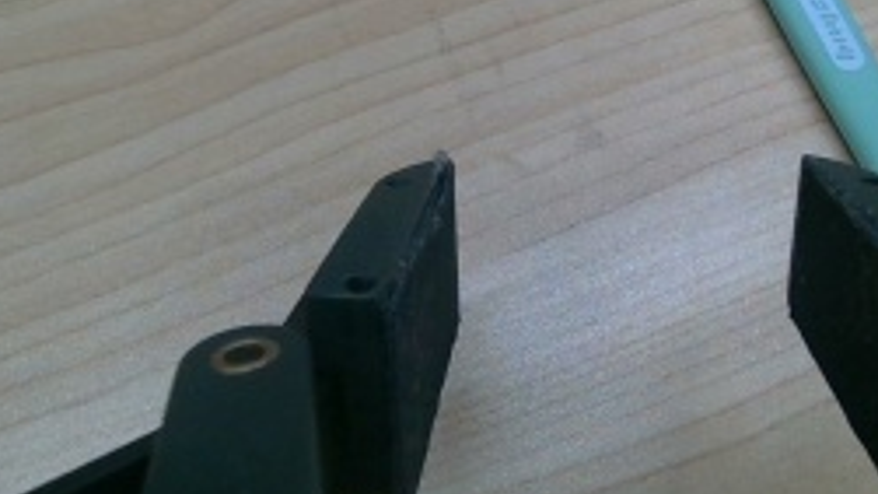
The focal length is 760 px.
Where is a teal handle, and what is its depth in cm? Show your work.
Pixel: (820, 26)
Opposite edges: (818, 96), (876, 63)
Apparent span = sqrt((876 - 818)^2 + (96 - 63)^2) = 67 px
Physical span ≈ 1.3 cm
Depth = focal length * physical span / apparent span = 760 * 1.3 / 67 = 14.7 cm
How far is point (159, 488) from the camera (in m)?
0.052
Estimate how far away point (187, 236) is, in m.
0.136
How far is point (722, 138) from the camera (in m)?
0.151
